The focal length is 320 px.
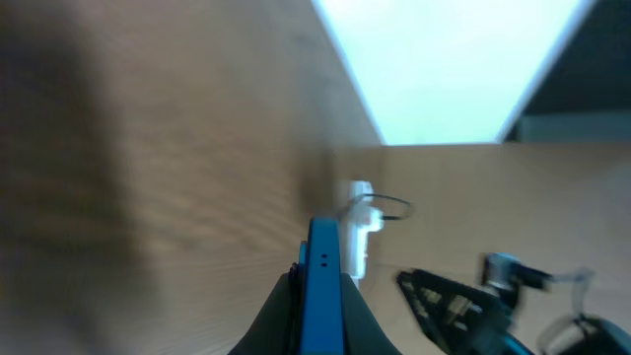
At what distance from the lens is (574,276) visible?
84.5 centimetres

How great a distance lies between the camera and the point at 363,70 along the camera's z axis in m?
0.652

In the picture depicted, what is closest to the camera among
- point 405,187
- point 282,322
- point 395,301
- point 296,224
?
point 282,322

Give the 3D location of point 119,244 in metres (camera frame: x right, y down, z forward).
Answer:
(-0.111, 0.037, 0.179)

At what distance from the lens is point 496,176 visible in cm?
98.0

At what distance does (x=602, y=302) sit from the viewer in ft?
2.692

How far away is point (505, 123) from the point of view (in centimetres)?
86.0

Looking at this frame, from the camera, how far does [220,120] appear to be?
262 mm

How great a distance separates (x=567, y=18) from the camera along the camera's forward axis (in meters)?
0.465

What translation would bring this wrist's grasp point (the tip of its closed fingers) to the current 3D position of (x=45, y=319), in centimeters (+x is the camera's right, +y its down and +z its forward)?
(-12.3, 3.1, 4.9)

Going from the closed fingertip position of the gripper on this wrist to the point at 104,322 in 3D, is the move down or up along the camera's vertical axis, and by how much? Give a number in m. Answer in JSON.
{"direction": "down", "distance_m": 0.044}

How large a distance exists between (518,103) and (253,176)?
2.288ft

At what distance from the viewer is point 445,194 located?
40.48 inches

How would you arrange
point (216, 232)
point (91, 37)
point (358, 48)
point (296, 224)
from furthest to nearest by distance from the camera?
point (358, 48) > point (296, 224) > point (216, 232) > point (91, 37)

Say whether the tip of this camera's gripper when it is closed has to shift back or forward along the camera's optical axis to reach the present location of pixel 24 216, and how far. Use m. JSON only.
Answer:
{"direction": "forward", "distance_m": 0.041}

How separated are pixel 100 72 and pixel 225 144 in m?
0.114

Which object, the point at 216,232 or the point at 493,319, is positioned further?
the point at 493,319

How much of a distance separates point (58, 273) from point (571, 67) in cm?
85.7

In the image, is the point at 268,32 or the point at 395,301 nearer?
the point at 268,32

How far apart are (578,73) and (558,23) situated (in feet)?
0.897

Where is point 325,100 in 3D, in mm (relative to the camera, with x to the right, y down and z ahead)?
(13, -127, 523)

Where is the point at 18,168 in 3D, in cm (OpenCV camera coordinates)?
(-12.6, -0.4, 13.4)

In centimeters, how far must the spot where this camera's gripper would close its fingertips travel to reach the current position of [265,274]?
26.2

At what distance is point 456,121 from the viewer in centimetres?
87.3

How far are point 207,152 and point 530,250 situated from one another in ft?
3.213

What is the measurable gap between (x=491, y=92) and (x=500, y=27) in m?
0.238

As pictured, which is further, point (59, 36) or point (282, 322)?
point (59, 36)
